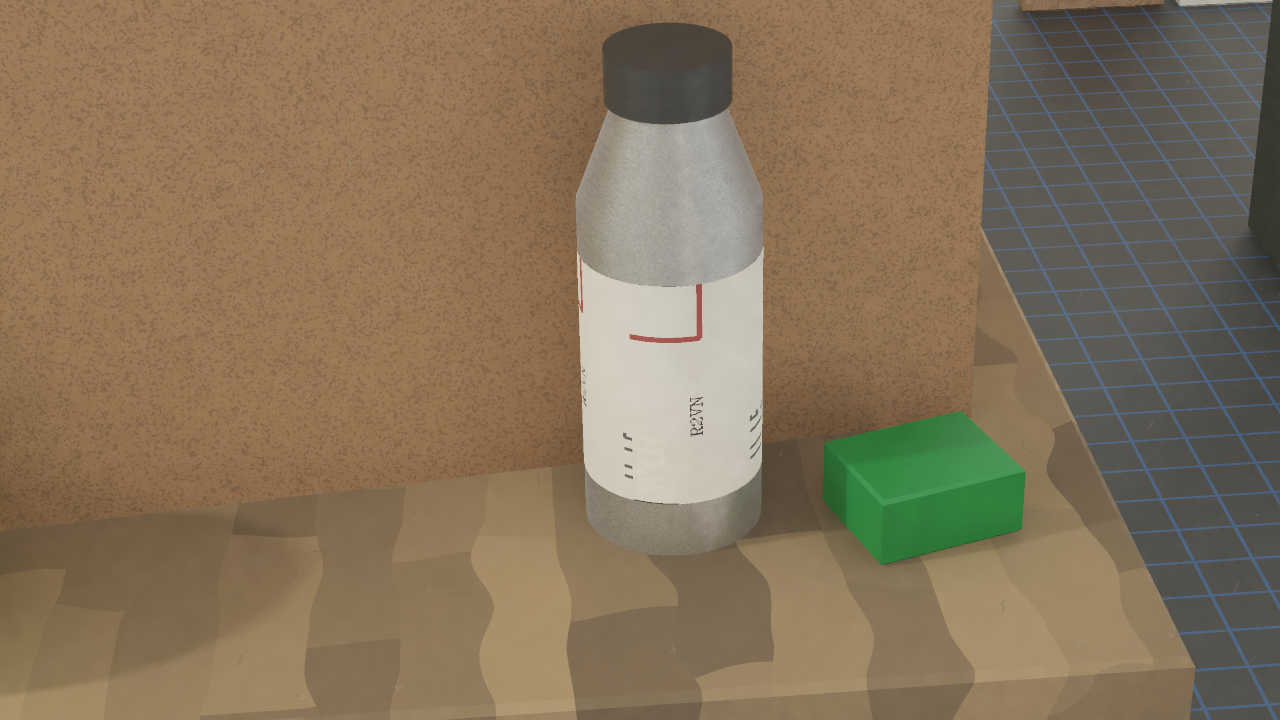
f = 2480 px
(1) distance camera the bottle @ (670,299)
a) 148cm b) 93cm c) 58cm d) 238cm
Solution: c
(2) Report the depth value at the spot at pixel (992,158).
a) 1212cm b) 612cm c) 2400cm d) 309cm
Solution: d
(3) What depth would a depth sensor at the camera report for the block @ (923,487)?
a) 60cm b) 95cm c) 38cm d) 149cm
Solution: a
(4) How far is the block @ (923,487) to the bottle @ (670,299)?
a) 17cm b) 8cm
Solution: b
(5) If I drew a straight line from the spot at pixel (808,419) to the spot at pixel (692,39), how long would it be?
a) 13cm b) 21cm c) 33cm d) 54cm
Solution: a
